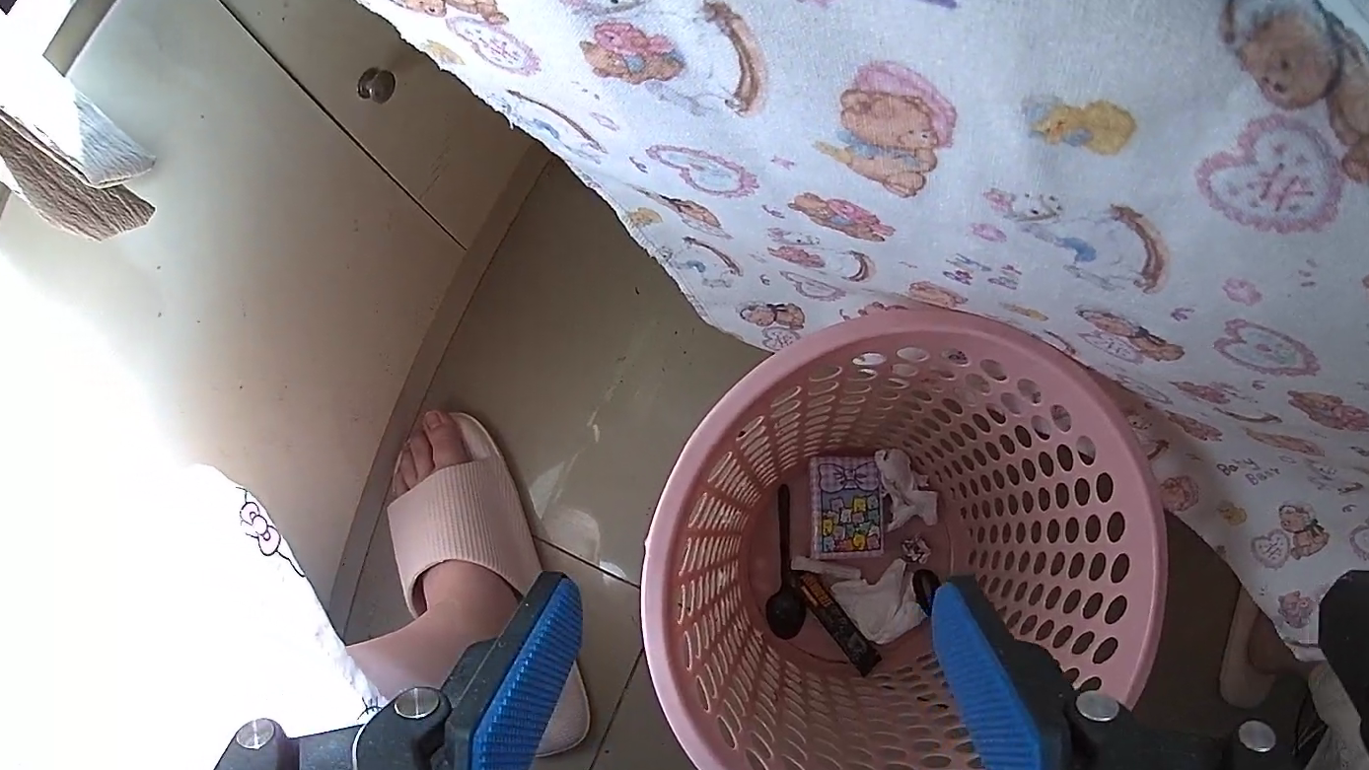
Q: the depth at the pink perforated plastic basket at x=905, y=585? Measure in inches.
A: I'd estimate 17 in.
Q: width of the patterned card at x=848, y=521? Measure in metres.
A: That'd be about 0.05 m.
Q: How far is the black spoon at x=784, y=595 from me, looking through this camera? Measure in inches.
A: 17 in from the camera.
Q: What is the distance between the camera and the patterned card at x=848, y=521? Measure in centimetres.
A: Estimated at 42 cm.
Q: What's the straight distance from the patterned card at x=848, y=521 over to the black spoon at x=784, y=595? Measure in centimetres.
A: About 7 cm apart.
